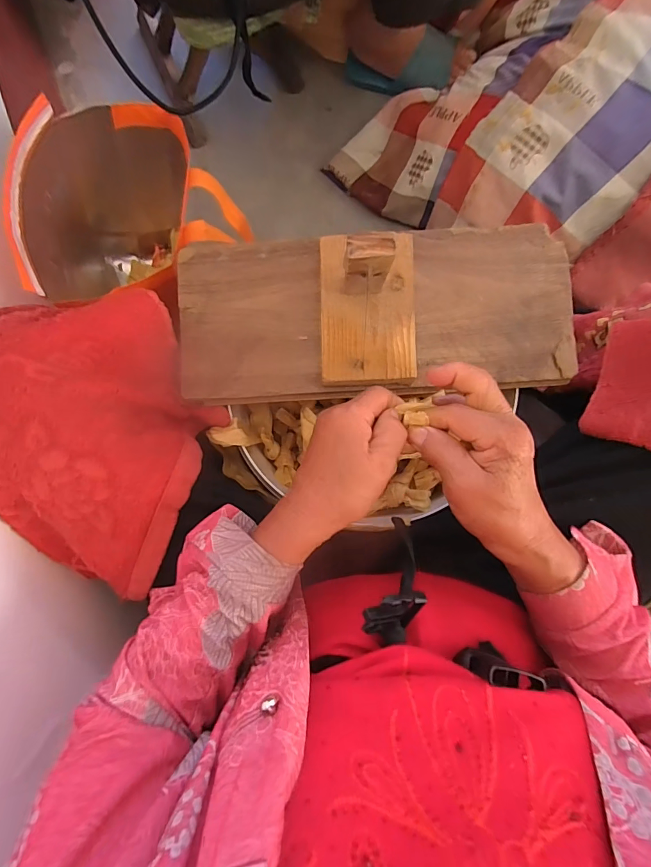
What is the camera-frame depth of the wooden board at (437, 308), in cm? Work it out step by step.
Edges: (180, 326), (571, 305)
Actual size across the view ≈ 38.3 cm
Size in the image = √((571 - 180)² + (326 - 305)²) = 392 px
Focal length ≈ 390 px
Distance = focal length × actual size / size in the image = 390 × 38.3 / 392 = 38.1 cm
